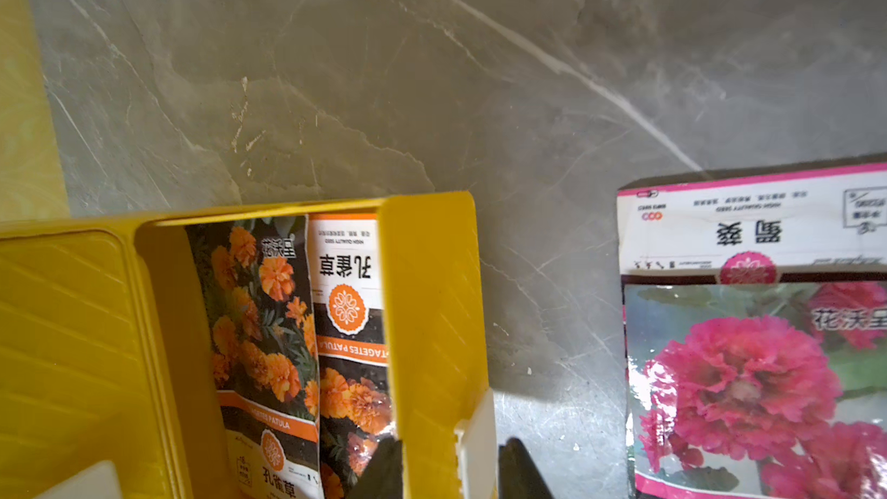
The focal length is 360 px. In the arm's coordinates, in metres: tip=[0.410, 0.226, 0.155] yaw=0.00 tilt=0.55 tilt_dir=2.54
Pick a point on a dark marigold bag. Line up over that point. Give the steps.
Dark marigold bag: pixel (262, 328)
Where the gripper would land: (549, 301)
Gap right in the picture: about -0.145 m
Gap up in the picture: about -0.012 m
Picture right, in the arm's axes = (cos(yaw), sin(yaw)) = (cos(0.00), sin(0.00)) = (1.000, 0.000)
Picture up, in the arm's axes = (-sin(yaw), cos(yaw)) = (0.000, 1.000)
Move = gap right * picture right + gap up * picture up = -0.145 * (1.000, 0.000) + (-0.012) * (0.000, 1.000) = (-0.145, -0.012) m
Target = tip + move = (0.410, 0.226) + (-0.145, -0.012) = (0.265, 0.214) m
Length of the move = sqrt((-0.145)^2 + (-0.012)^2) = 0.145 m
Lined up before moving (within 0.02 m)? 0.145 >= 0.02, so no
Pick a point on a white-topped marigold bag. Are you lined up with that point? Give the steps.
White-topped marigold bag: pixel (349, 310)
Where the gripper would land: (549, 301)
Gap right in the picture: about -0.081 m
Gap up in the picture: about 0.008 m, after correcting for the viewing angle (in raw pixels, the point is below the landing spot)
Picture right, in the arm's axes = (cos(yaw), sin(yaw)) = (cos(0.00), sin(0.00)) = (1.000, 0.000)
Picture up, in the arm's axes = (-sin(yaw), cos(yaw)) = (0.000, 1.000)
Move = gap right * picture right + gap up * picture up = -0.081 * (1.000, 0.000) + 0.008 * (0.000, 1.000) = (-0.081, 0.008) m
Target = tip + move = (0.410, 0.226) + (-0.081, 0.008) = (0.329, 0.234) m
Length of the move = sqrt((-0.081)^2 + 0.008^2) = 0.081 m
Lined up (within 0.02 m)? 0.081 >= 0.02, so no
